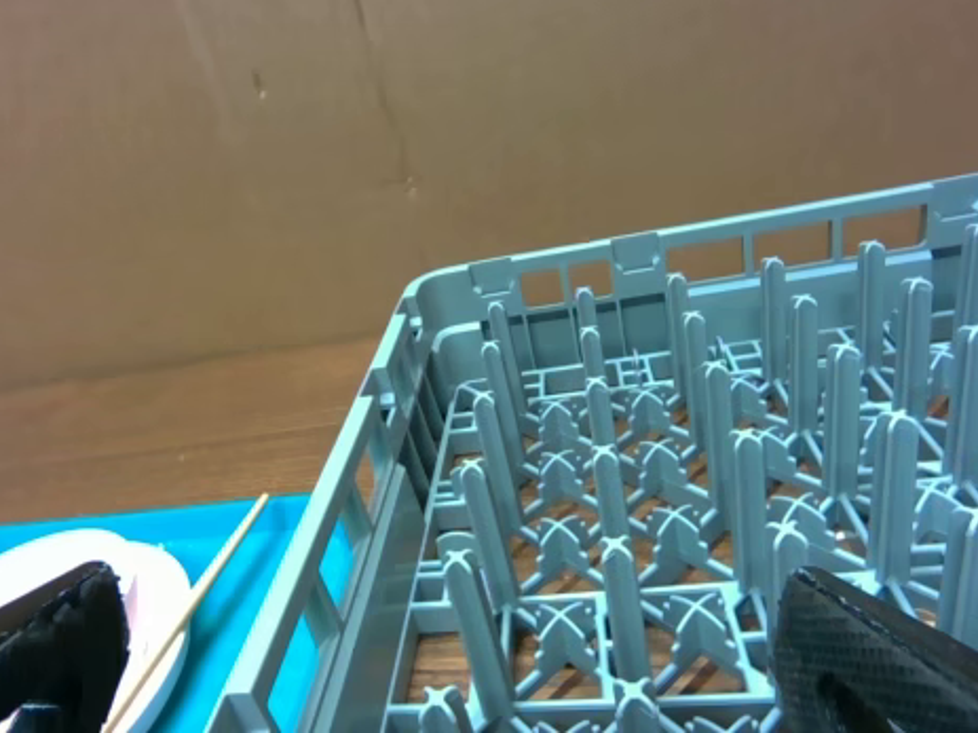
To drag the grey dish rack located at (845, 412) toward the middle of the image, which side of it do you hold, right or left?
left
If this photo were flipped left-to-right, on which side would the teal tray located at (193, 529) appear, left or right?
right
Which side, left or right, should the arm veer to deliberately nudge the chopstick located at (193, 603)?
left
